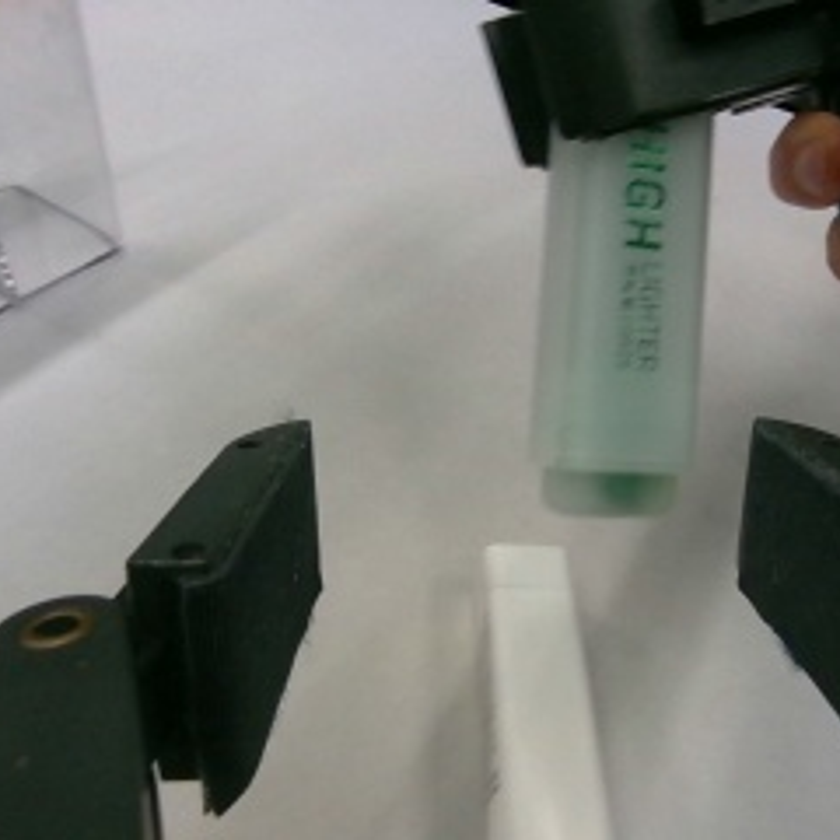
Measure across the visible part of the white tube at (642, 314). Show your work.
Physical size ≈ 2.4 cm
Edges: (544, 308), (701, 319)
Apparent size = sqrt((701 - 544)^2 + (319 - 308)^2) = 157 px
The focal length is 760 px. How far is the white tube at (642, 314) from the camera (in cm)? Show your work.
Distance from the camera = focal length * physical size / apparent size = 760 * 2.4 / 157 = 11.6 cm
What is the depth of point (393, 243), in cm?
28.0
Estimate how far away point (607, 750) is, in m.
0.161
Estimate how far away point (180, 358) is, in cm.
22.3
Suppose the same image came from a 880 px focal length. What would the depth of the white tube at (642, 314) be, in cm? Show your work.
Distance from the camera = focal length * physical size / apparent size = 880 * 2.4 / 157 = 13.5 cm
